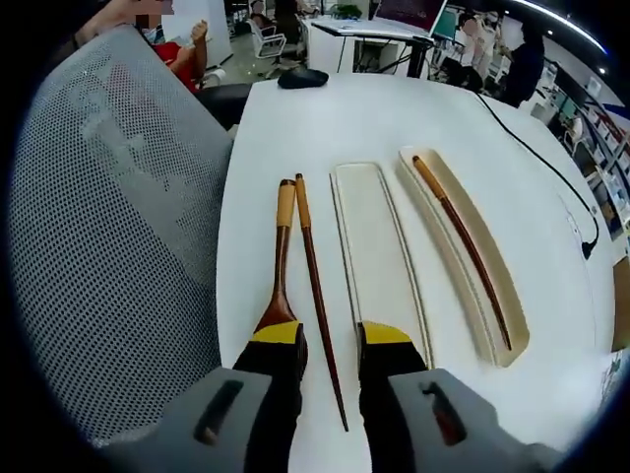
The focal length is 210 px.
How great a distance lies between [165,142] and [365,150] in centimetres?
22.5

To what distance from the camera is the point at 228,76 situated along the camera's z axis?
96.42 inches

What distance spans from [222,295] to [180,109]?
8.18 inches

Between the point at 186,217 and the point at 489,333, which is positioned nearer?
the point at 489,333

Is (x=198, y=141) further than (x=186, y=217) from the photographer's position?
Yes

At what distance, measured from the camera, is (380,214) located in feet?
0.62

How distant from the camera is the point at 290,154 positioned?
0.23 meters

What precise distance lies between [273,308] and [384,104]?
1.129ft

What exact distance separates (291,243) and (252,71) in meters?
3.56

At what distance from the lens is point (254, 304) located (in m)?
0.15

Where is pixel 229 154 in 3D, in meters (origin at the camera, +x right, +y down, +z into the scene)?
(-0.131, -0.106, 0.253)

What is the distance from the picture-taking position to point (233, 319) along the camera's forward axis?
0.14 m

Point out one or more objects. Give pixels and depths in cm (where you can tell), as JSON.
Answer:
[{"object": "loose chopstick", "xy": [317, 286], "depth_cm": 15.6}, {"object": "flat lid", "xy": [379, 250], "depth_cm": 17.1}, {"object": "case", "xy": [467, 265], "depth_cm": 15.8}, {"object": "mesh chair", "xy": [108, 227]}, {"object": "white table", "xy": [394, 118], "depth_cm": 27.7}, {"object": "spoon", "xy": [279, 286], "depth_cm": 15.0}]

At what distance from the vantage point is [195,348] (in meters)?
0.13

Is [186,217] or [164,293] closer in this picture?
[164,293]

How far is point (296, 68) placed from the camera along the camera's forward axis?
0.32 meters

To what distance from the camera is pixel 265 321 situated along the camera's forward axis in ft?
0.44

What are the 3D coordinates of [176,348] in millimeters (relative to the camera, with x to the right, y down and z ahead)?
(-119, 94, 115)
